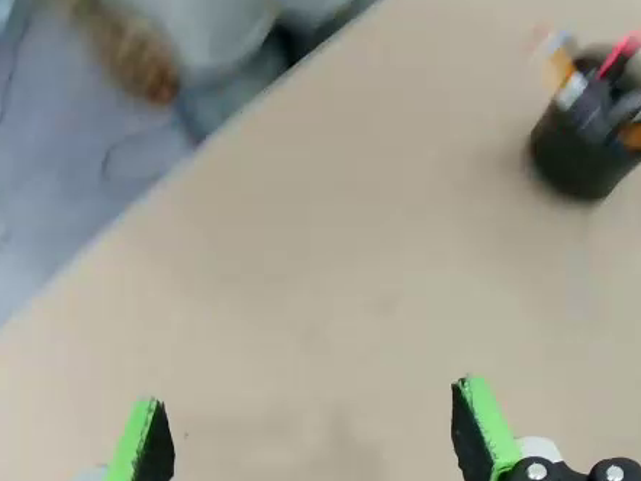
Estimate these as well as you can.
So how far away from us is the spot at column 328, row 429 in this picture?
Roughly 34.0 cm.
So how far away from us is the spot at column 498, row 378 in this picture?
Roughly 34.2 cm.
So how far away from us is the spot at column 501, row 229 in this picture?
Roughly 37.4 cm.
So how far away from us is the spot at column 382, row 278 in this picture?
Roughly 36.8 cm.
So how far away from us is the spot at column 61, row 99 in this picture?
Roughly 150.9 cm.
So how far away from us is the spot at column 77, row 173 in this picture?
Roughly 142.7 cm.
